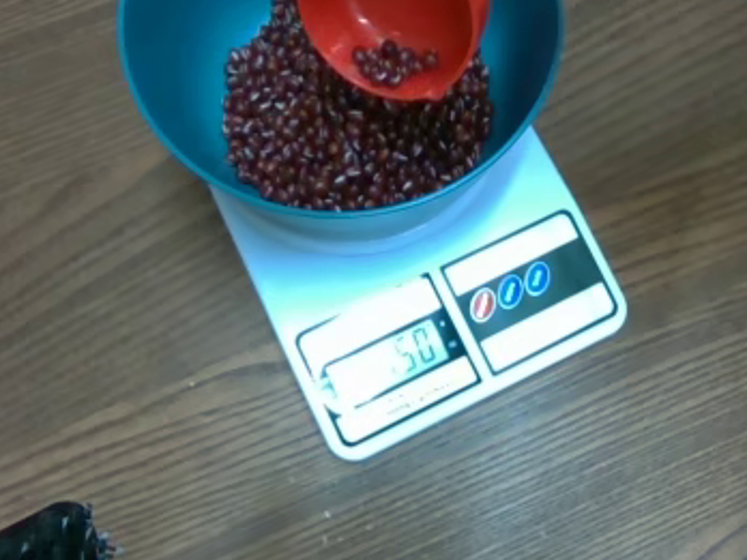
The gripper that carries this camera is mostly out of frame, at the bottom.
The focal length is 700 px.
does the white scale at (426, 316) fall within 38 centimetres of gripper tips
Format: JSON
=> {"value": true}
